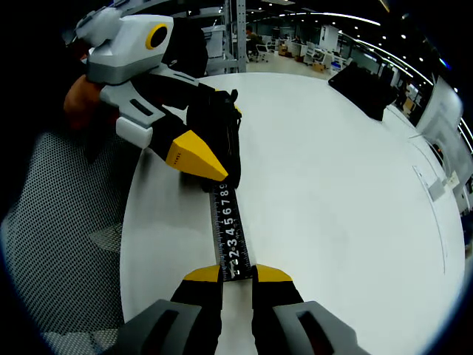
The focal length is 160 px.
Q1. Does the width of the tape measure exceed 1 cm? Answer yes or no.
A1. Yes.

